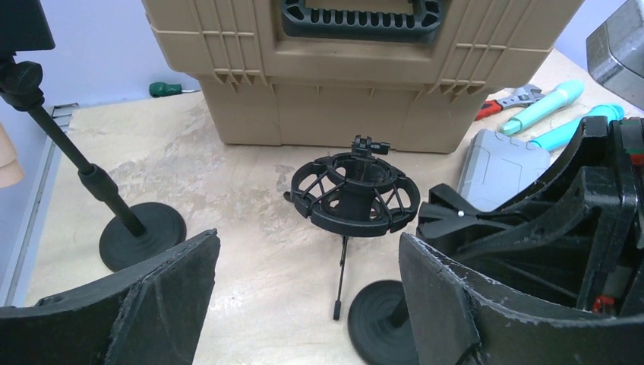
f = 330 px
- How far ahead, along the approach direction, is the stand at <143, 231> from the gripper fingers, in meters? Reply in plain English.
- To be level with the stand at <143, 231>, the gripper must still advance 0.164 meters.
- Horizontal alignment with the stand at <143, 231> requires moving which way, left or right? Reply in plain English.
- To grasp the stand at <143, 231>, the jaws have to slide left.
